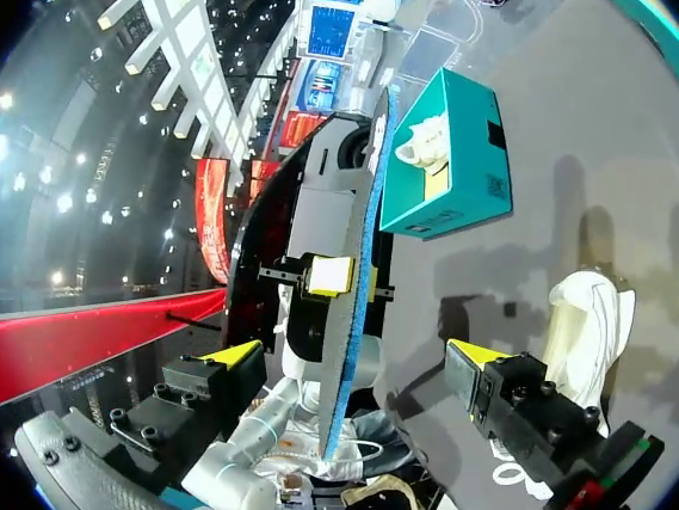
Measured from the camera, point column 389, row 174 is 72.6 centimetres away.
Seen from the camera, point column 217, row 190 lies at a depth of 633.2 centimetres.
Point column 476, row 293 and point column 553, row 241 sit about 20.6 centimetres from each other.
